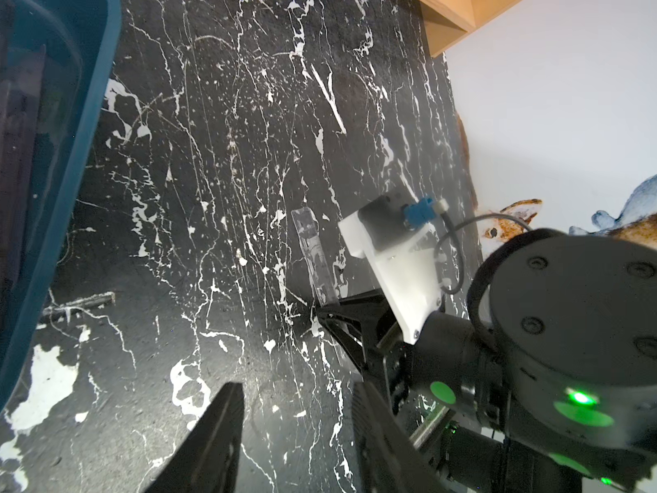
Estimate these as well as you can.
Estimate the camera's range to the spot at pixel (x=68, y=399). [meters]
0.146
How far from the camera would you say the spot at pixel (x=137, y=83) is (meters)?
0.184
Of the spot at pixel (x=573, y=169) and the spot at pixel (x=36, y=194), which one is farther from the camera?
spot at pixel (x=573, y=169)
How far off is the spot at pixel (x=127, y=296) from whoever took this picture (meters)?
0.170
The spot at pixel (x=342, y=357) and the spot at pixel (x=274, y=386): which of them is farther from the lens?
spot at pixel (x=342, y=357)
